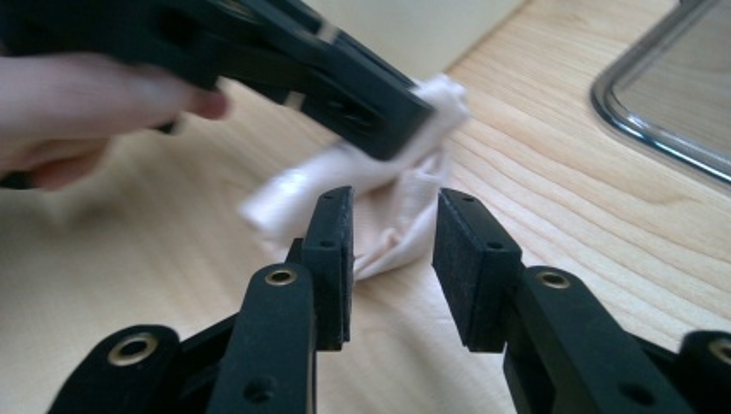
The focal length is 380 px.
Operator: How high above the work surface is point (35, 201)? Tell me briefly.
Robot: It's 0.0 cm up.
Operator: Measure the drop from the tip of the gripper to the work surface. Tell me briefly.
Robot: The drop is 3.4 cm.
